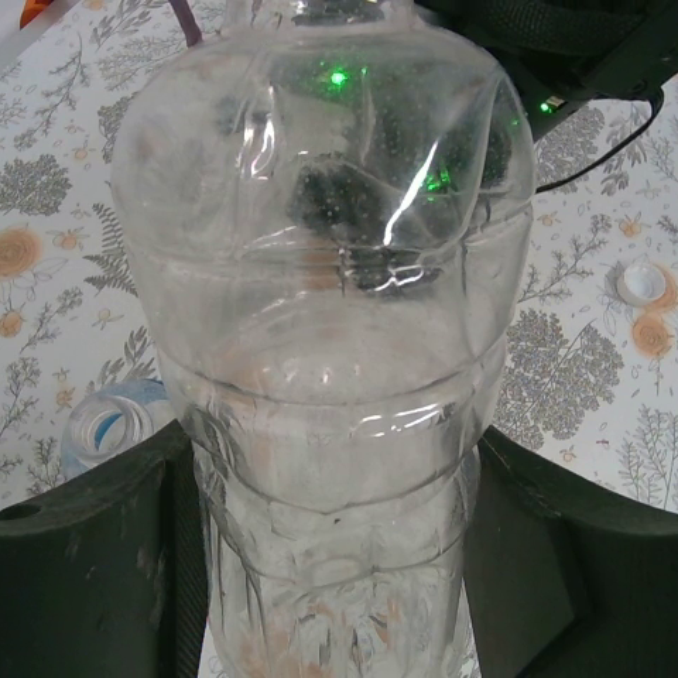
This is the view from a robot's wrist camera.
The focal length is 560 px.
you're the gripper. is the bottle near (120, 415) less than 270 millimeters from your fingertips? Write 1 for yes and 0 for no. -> 1
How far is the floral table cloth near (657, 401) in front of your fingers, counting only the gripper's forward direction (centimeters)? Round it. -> around 14 centimeters
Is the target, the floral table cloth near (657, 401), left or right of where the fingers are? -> right
